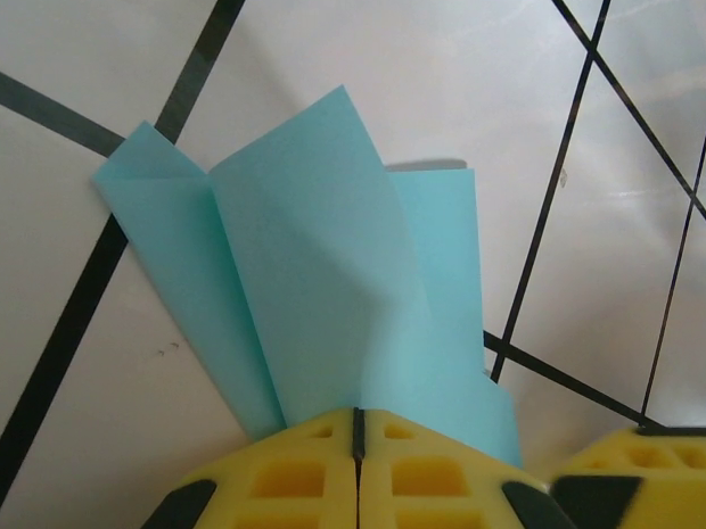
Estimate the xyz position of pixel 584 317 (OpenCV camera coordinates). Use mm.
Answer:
(77, 18, 150)

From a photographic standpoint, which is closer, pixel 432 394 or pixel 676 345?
pixel 432 394

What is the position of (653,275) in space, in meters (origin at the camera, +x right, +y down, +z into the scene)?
(0.120, 0.005, 0.179)

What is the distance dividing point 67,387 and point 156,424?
0.58 inches

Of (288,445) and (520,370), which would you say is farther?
(520,370)

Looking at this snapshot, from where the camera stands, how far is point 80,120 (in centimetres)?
6.5

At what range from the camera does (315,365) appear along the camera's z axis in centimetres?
8.9

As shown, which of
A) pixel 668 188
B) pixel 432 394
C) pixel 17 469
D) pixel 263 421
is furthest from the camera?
pixel 668 188

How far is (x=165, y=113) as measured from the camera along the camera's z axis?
0.236ft

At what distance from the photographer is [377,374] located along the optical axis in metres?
0.098

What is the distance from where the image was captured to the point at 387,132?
0.098 metres

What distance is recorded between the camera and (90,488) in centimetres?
6.8

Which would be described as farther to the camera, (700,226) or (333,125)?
(700,226)

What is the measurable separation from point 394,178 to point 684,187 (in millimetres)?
164

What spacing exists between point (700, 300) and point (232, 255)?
0.227m

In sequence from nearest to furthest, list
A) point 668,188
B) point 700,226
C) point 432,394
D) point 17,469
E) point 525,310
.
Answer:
point 17,469 < point 432,394 < point 525,310 < point 668,188 < point 700,226

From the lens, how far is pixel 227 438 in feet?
0.264

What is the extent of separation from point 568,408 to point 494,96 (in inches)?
4.02

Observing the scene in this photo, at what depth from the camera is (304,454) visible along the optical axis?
72 millimetres

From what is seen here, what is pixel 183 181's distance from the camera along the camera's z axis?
73 millimetres

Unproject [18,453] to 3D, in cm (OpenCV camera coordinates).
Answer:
(-4.7, 2.7, 6.3)
